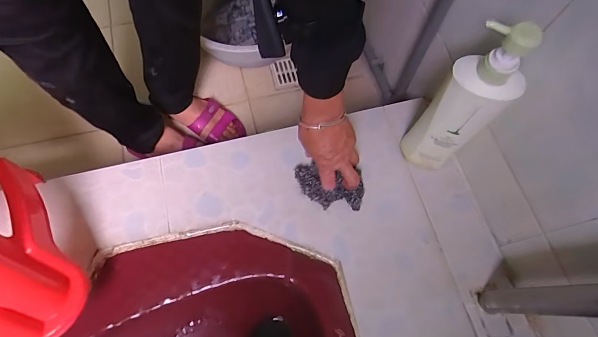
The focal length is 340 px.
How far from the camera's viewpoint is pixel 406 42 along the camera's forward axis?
2.061 ft

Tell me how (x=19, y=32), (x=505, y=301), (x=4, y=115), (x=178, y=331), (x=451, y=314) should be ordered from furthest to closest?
(x=4, y=115), (x=178, y=331), (x=451, y=314), (x=505, y=301), (x=19, y=32)

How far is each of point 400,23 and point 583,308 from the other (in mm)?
507

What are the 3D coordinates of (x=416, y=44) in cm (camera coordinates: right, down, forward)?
(20.4, -21.5, 59.2)

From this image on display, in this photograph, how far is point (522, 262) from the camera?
0.49 metres

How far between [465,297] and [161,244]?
46.7cm

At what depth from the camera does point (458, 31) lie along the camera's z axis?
49.8 cm

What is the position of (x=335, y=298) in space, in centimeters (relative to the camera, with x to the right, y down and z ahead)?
(5.4, 19.1, 50.3)

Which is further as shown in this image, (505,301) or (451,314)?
(451,314)

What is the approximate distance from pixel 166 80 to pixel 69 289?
0.41m

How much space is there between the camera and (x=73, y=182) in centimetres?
55.3

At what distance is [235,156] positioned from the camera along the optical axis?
568 mm

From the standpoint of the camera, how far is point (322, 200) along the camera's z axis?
1.744ft

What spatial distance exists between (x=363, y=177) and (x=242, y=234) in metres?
0.21

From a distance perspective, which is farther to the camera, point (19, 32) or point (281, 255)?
point (281, 255)

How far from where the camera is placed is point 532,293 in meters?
0.41

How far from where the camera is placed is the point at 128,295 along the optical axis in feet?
1.64

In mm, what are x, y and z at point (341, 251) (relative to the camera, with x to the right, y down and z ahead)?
(65, 126, 518)

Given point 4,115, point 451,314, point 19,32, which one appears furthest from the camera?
point 4,115

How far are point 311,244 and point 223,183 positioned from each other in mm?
170

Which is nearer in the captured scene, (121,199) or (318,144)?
(318,144)

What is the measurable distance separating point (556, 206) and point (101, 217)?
62.6 cm

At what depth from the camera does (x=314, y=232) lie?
1.720 feet
